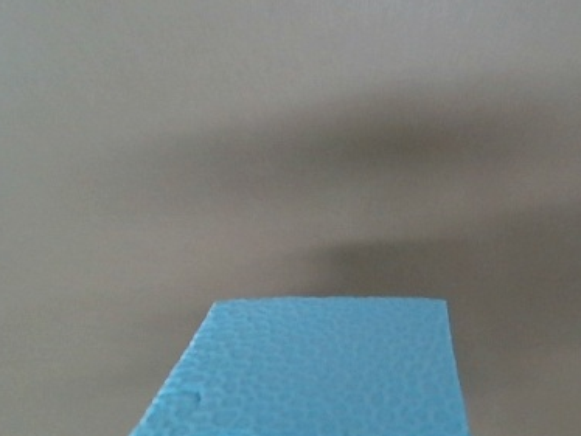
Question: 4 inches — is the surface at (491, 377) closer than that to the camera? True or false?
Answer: false

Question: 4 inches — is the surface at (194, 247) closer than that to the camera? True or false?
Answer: false

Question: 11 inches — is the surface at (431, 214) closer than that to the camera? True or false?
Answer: true

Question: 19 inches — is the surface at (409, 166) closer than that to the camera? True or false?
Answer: true

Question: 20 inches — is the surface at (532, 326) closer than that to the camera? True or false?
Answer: true

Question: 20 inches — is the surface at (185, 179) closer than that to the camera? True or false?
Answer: true

